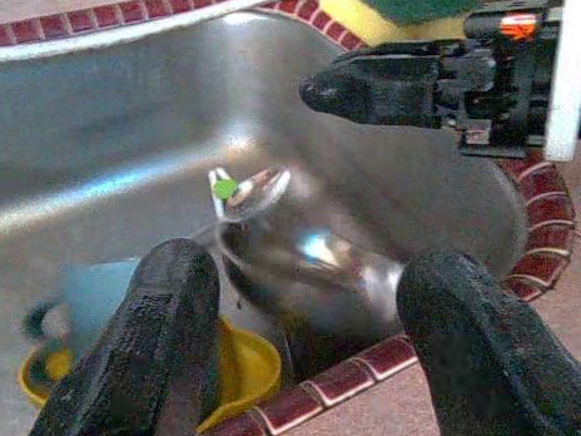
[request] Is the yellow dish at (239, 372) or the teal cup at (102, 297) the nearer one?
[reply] Pretty sure it's the teal cup.
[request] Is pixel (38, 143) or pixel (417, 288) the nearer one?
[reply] Pretty sure it's pixel (417, 288).
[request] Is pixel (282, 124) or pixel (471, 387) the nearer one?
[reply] Pretty sure it's pixel (471, 387).
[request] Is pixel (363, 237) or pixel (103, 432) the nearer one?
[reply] Pretty sure it's pixel (103, 432).
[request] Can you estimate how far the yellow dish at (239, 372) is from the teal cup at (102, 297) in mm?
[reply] They're about 92 millimetres apart.
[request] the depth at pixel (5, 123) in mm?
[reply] About 370 millimetres from the camera.
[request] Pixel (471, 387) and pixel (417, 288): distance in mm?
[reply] Close to 27 millimetres.
